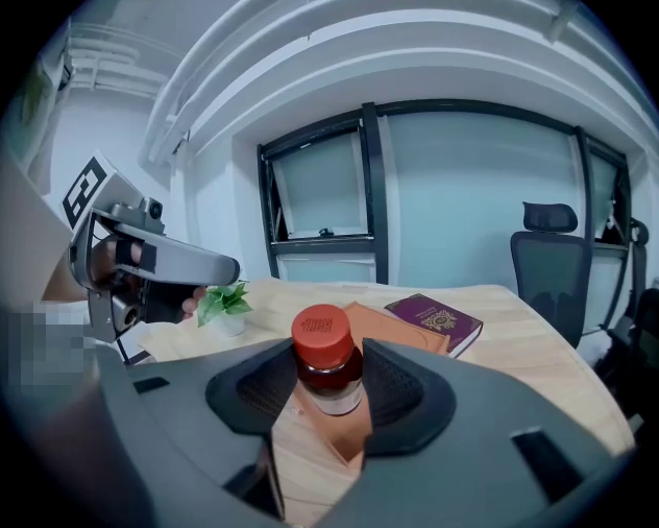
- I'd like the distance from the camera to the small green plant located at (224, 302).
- 0.380 m
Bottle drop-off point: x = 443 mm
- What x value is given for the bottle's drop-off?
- The bottle's drop-off x value is 443 mm.
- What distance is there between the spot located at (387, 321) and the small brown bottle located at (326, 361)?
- 0.283 m
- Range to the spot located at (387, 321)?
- 0.330 m
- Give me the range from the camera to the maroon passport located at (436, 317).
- 0.347 m
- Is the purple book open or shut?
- It's shut.
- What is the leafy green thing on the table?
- Plant
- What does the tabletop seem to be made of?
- It seems to be made of light-coloured wood.
